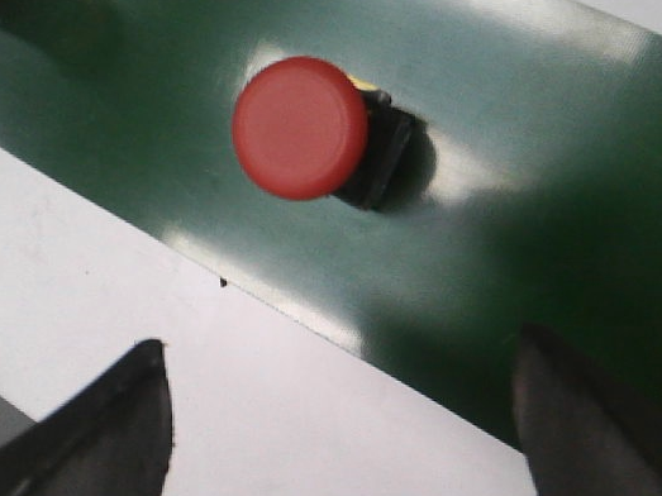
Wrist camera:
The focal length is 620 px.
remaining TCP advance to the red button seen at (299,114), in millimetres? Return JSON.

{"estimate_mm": 70}

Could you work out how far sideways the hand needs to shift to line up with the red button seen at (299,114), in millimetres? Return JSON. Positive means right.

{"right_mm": -12}

